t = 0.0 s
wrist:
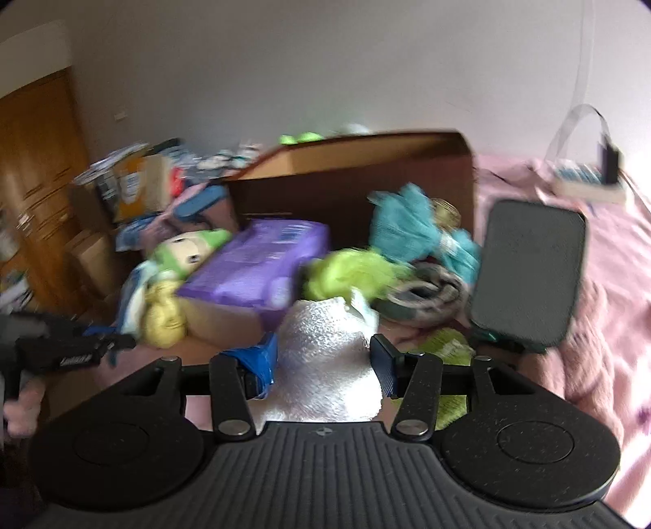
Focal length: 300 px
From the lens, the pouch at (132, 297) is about 0.244 m away.
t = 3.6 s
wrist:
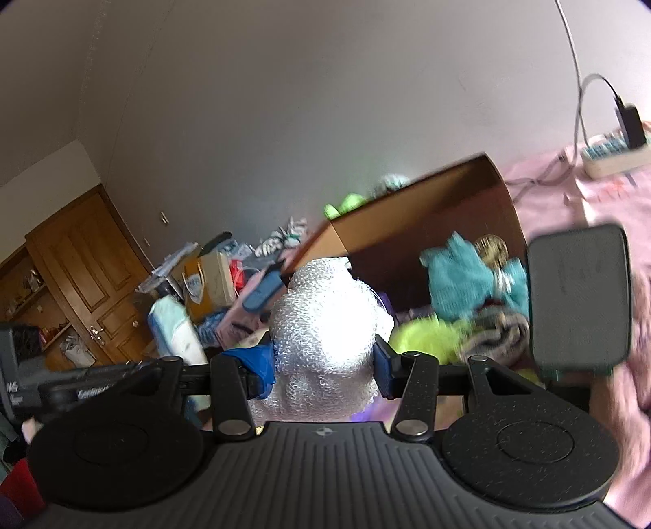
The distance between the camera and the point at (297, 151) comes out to 0.899 m.
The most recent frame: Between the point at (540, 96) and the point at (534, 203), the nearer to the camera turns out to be the point at (534, 203).
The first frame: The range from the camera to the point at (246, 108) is 0.890 m.
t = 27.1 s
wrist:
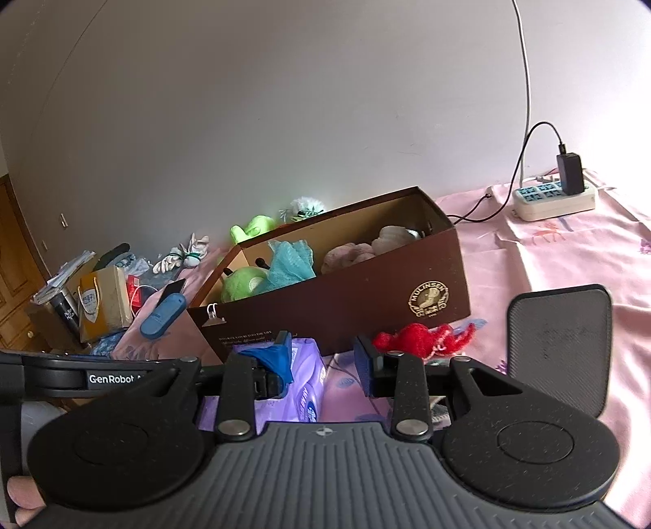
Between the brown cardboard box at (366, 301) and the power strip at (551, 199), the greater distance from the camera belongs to the power strip.
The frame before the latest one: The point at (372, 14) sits 0.532 m from the camera.
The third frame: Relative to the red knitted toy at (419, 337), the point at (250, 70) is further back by 0.363 m.
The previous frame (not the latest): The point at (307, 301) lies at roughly 0.126 m from the camera.
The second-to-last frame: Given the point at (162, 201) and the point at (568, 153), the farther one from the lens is the point at (162, 201).
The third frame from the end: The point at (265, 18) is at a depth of 0.656 m.
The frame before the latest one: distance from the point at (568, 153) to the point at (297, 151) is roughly 0.755 m
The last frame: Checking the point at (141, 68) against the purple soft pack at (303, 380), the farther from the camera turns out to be the point at (141, 68).
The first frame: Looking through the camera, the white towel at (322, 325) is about 0.123 m away.
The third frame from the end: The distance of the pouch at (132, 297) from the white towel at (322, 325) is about 0.218 m.
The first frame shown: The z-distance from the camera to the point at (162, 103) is 1.066 m.
